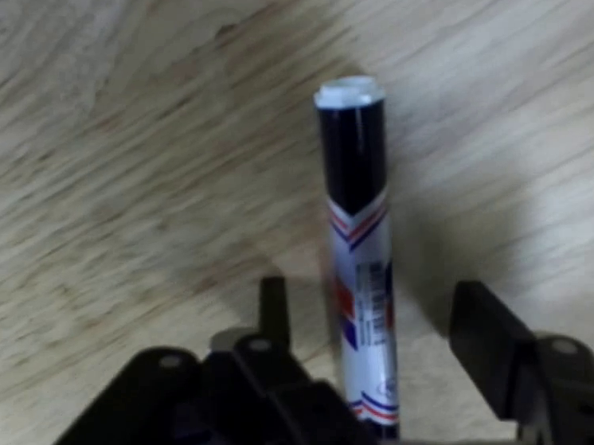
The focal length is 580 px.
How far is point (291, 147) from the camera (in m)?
0.15
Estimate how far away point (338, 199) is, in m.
0.14
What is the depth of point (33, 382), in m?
0.18
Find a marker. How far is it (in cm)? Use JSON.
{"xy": [359, 275], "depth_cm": 14.8}
